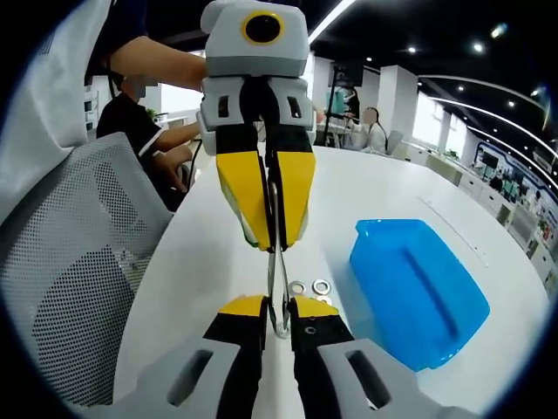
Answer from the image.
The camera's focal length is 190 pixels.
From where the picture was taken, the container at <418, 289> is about 163 mm away.
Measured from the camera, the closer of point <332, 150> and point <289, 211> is point <289, 211>.
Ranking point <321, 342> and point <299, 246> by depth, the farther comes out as point <299, 246>.
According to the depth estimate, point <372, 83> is 3340 mm from the camera.
